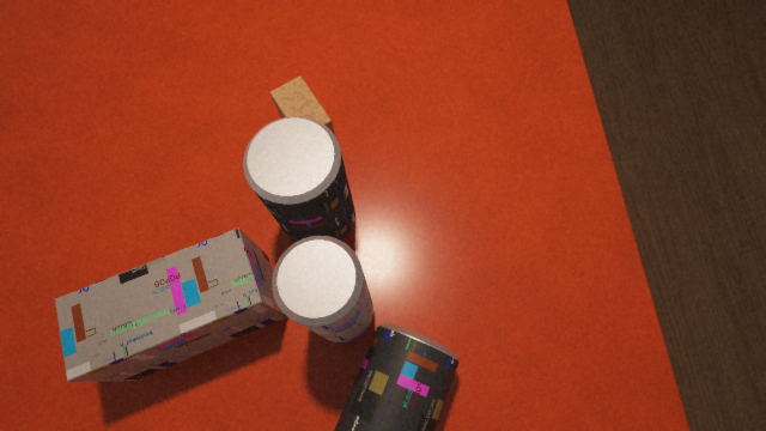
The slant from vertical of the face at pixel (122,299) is 90 degrees.
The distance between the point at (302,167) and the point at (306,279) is 8 cm.
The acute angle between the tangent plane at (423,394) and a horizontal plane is 27 degrees.
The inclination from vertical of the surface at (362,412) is 55 degrees.
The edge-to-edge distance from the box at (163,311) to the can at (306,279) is 2 cm.
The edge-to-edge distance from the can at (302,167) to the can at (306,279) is 3 cm.
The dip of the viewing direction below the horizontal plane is 70 degrees.
